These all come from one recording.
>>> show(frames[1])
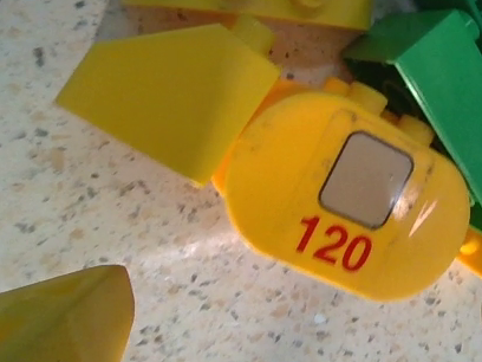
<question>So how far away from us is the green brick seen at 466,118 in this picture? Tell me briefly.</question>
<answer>Close to 10.7 cm.</answer>
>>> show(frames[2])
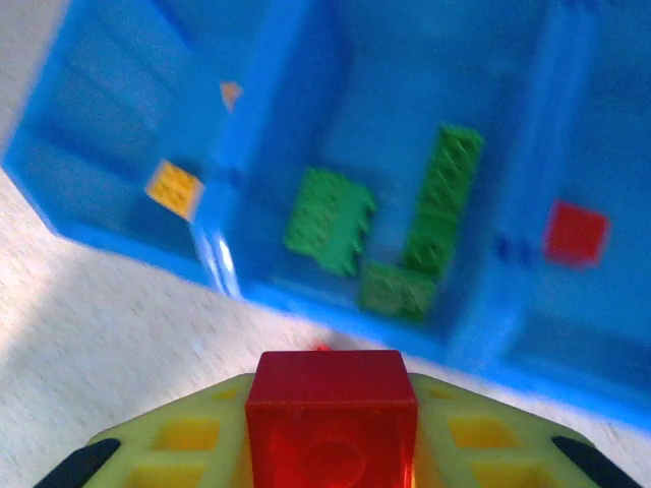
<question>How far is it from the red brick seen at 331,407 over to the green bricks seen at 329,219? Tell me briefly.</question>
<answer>Around 22.5 cm, point to point.</answer>
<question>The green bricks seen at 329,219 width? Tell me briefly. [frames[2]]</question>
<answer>5.9 cm or so.</answer>
